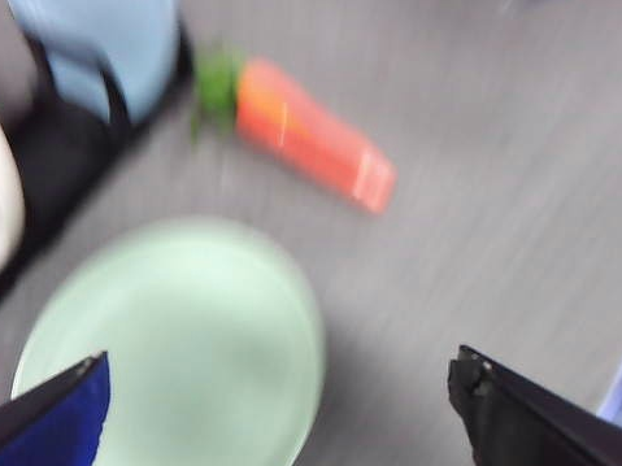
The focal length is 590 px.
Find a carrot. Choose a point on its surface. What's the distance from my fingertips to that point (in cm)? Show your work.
Where the fingertips would meet: at (283, 368), depth ≈ 13.3 cm
Carrot: at (249, 98), depth ≈ 45.0 cm
Forward = object depth − fingertip depth = 45.0 − 13.3 = 31.7 cm
Right of the fingertips ≈ -2.6 cm
Down from the fingertips ≈ -14.2 cm
Distance = √(forward² + right² + down²) = √(31.7² + (-2.6)² + (-14.2)²) = 34.8 cm
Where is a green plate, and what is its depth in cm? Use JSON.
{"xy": [203, 316], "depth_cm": 41.0}
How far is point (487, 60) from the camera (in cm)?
47.2
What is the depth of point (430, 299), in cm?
38.8
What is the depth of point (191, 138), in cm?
49.4
